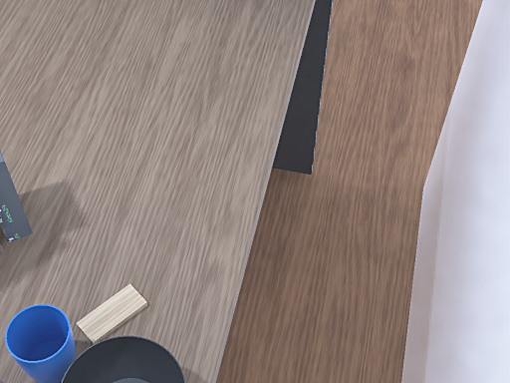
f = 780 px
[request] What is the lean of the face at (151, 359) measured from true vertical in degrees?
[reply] 29 deg.
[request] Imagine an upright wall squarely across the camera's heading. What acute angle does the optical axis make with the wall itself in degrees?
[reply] 36 deg.
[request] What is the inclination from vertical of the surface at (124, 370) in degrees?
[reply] 39 deg.
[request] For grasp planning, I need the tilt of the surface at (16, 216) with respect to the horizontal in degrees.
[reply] 90 deg.
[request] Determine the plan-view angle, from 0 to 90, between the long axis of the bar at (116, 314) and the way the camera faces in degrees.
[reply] 46 deg.
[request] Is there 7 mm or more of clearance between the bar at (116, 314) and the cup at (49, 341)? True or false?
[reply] True.
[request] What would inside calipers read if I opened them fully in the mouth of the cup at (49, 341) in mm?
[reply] 54 mm.
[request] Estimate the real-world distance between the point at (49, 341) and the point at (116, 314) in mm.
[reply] 68 mm.
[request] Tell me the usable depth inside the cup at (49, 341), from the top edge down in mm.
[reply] 62 mm.
